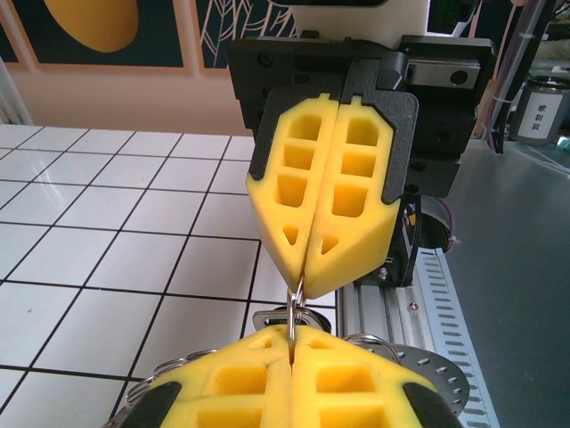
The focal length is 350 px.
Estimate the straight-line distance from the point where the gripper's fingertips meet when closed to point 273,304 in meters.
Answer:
0.312

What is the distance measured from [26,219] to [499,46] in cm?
82.8

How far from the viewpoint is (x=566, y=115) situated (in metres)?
0.645

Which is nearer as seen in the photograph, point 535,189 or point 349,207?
point 349,207

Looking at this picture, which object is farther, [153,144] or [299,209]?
[153,144]

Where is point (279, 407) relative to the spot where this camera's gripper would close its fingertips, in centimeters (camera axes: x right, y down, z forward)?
(-0.2, -0.3, -3.6)

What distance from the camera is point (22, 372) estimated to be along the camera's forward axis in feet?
1.105

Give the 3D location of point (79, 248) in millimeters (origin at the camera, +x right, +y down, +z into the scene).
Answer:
(-270, 43, 464)

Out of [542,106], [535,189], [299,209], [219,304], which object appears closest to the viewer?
[299,209]

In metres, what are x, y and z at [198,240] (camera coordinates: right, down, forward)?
(-0.115, 0.033, 0.477)

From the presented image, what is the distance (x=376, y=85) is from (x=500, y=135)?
26.11 inches

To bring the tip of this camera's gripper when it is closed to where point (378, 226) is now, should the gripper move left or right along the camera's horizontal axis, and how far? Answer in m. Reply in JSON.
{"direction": "right", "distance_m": 0.028}

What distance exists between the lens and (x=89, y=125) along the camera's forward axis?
789 mm

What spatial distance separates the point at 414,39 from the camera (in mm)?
136

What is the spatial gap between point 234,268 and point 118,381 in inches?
6.73

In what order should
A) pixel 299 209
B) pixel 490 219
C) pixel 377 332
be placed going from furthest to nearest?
pixel 490 219 → pixel 377 332 → pixel 299 209

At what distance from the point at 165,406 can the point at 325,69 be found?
123 mm

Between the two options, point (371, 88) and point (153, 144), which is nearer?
point (371, 88)

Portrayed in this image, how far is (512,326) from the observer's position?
0.377 metres

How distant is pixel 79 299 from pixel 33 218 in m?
0.192

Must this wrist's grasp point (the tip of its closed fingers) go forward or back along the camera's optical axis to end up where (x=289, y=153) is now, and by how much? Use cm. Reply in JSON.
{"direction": "forward", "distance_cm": 2.8}

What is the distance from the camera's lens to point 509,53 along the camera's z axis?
1.988ft

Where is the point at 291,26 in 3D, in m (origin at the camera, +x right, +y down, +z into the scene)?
(0.015, -0.341, 0.631)

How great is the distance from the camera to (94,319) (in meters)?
0.381

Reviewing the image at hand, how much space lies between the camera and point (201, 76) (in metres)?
0.703

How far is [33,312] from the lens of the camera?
15.25 inches

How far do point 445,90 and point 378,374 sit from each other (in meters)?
0.117
